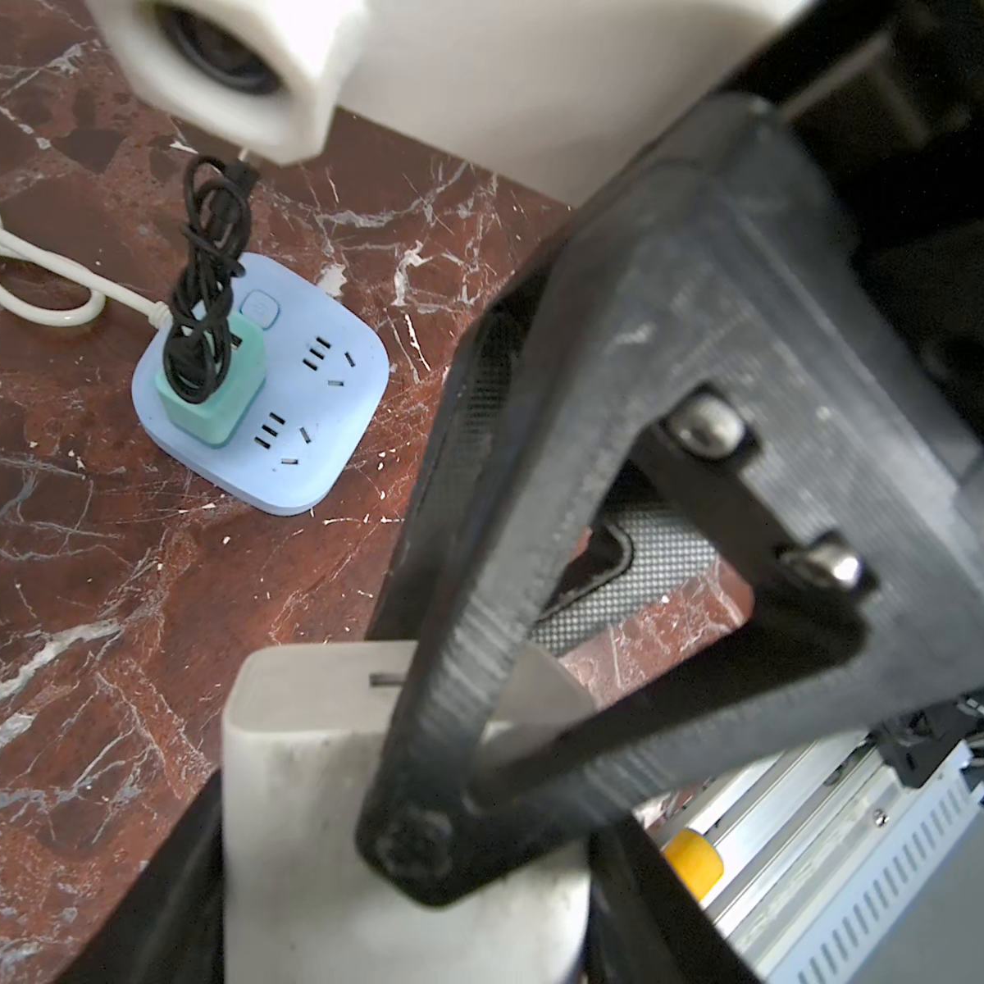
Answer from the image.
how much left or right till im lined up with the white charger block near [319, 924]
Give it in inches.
Left: 0.5 inches.
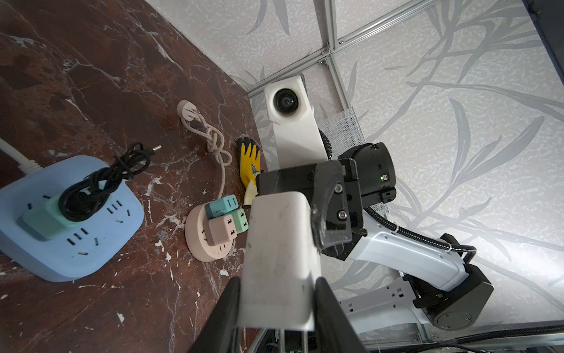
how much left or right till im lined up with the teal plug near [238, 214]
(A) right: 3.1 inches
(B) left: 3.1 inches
B
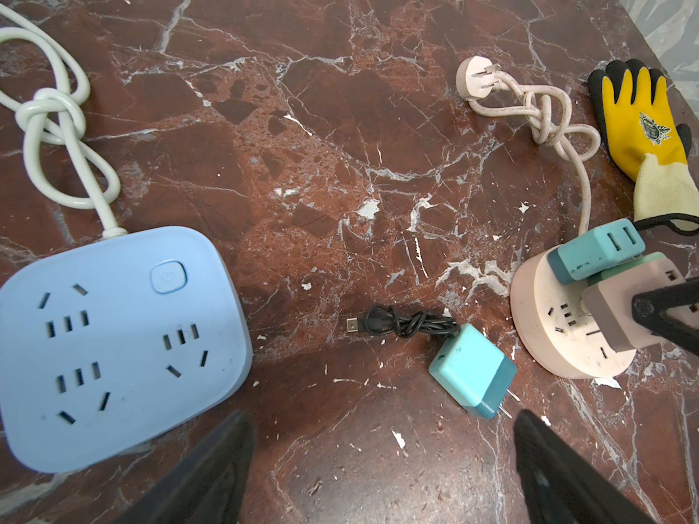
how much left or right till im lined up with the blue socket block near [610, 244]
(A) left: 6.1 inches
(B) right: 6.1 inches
B
